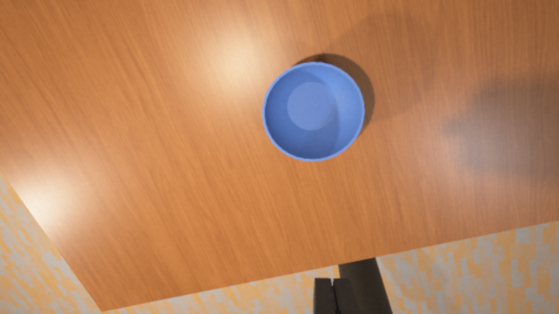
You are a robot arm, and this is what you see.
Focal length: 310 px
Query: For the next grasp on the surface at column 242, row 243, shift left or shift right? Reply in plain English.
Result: The side of the gripper that the surface at column 242, row 243 is on is the left.
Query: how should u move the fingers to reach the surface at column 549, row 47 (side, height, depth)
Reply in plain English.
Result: The gripper-frame move from the fingertips to the surface at column 549, row 47 is 0.267 metres to the right, 0.091 metres up and 0.260 metres forward.
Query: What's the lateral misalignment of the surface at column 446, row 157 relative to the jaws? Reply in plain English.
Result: Lining my fingers up with the surface at column 446, row 157 takes a sideways move of 0.185 metres to the right.
